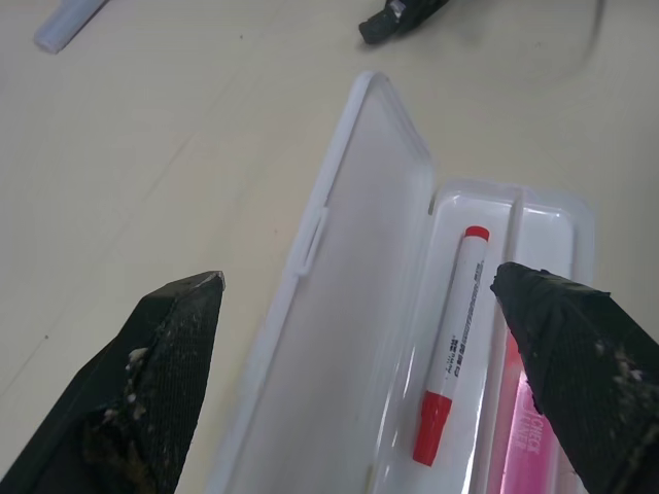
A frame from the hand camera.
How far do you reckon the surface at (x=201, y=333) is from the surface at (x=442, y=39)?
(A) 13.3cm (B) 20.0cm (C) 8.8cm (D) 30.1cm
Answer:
D
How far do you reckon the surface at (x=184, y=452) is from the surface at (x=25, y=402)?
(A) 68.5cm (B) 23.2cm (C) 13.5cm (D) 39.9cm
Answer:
B
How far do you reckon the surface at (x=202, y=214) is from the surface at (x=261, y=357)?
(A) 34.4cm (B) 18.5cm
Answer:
B
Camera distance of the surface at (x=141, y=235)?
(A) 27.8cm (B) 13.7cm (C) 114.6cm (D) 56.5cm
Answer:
A
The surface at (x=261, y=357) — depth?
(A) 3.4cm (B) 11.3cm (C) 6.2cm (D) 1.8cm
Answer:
B
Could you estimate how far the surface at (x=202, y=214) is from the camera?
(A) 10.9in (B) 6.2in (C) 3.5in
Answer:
A
